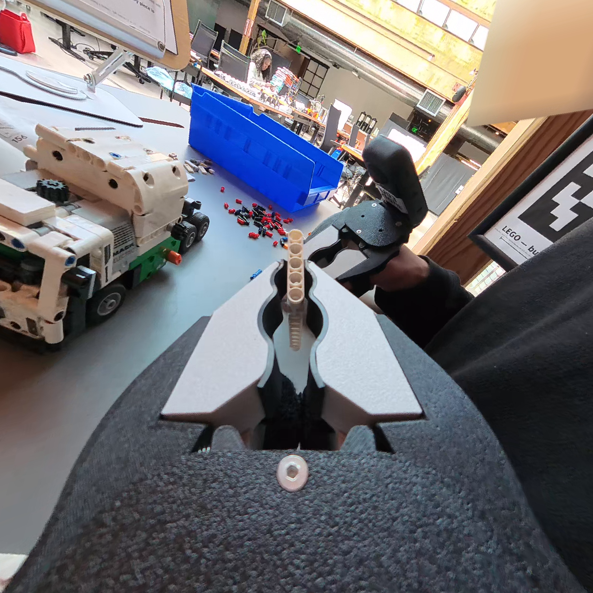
Does the point at (586, 344) lie farther from the camera than the point at (285, 457)? Answer in JSON.
Answer:
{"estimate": true}
Does the point at (101, 391) lie farther from the camera than the point at (318, 128)? Answer in JSON.
Answer:
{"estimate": false}
Does the point at (60, 316) lie farther from the camera than the point at (276, 72)? Answer in JSON.
Answer:
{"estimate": false}
What's the z-distance of the point at (67, 289) from the camera, in millimeters? Answer in JSON.
Answer:
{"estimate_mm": 128}
Find the distance between the point at (101, 391) and the point at (276, 72). (in millimeters) Answer in JSON.
Answer:
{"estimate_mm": 5313}
Roughly how far is the point at (60, 316) from the point at (318, 128) in the actual scene, in millimeters? Answer in JSON.
Answer:
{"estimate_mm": 5792}
Kindly provide the distance between the point at (67, 289) and the point at (285, 457). (in millimeters) Answer in JSON.
Answer:
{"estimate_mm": 139}
